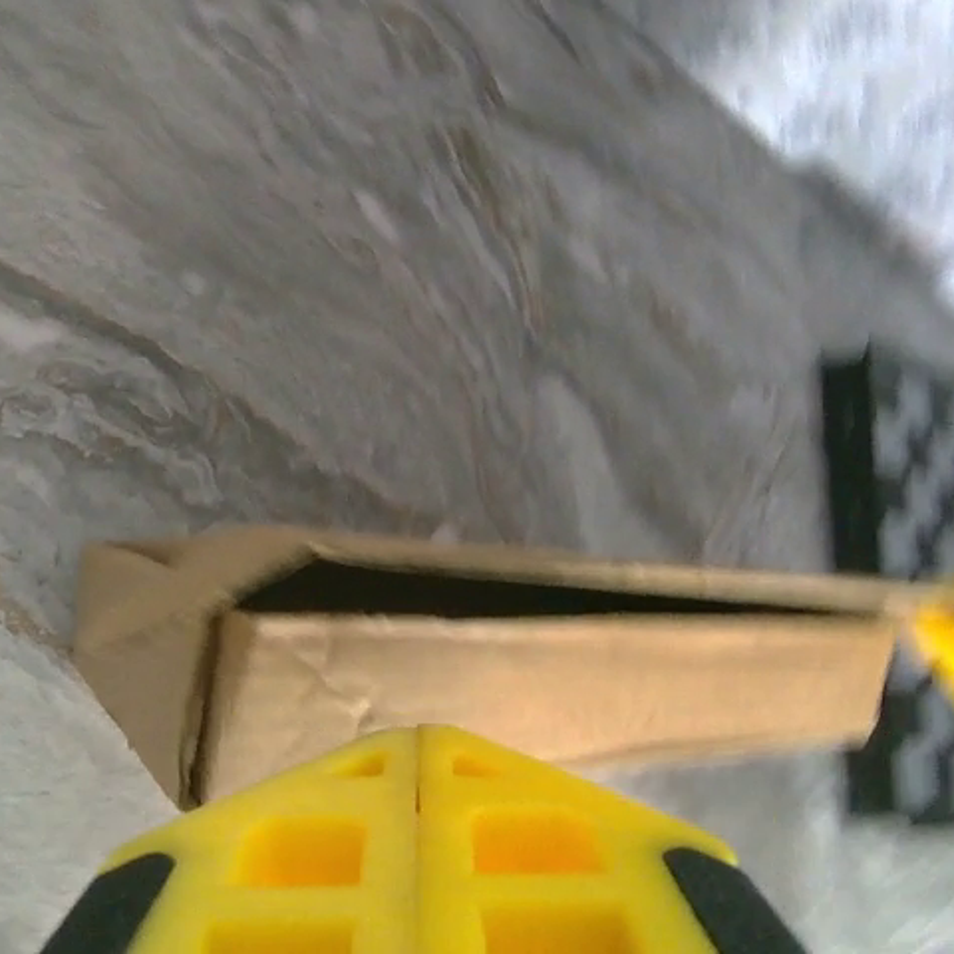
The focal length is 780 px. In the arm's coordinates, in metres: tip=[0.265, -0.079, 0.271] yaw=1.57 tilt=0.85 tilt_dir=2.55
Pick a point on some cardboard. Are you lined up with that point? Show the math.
Cardboard: pixel (243, 650)
Where the gripper would land if lowered straight down: (161, 714)
Error right in the image ≈ 0.010 m
Error up in the image ≈ 0.015 m
Image right, in the arm's axes = (cos(yaw), sin(yaw)) = (cos(1.57), sin(1.57)) = (0.001, 1.000)
Image up, in the arm's axes = (-sin(yaw), cos(yaw)) = (-1.000, 0.001)
Move = error right × image right + error up × image up = 0.010 × (0.001, 1.000) + 0.015 × (-1.000, 0.001) = (-0.015, 0.010) m
New position = tip + move = (0.265, -0.079) + (-0.015, 0.010) = (0.250, -0.069) m
Distance to move = √((-0.015)² + 0.010²) = 0.018 m
Lined up (within 0.02 m)? 0.018 < 0.02, so yes
